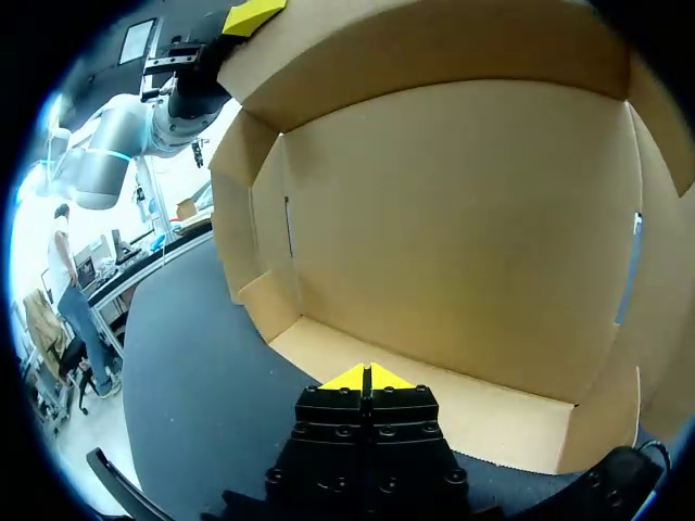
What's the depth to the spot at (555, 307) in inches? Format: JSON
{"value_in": 2.9}

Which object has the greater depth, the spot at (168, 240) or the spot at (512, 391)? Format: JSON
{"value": "spot at (168, 240)"}

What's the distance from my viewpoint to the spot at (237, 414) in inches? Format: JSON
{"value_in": 3.9}

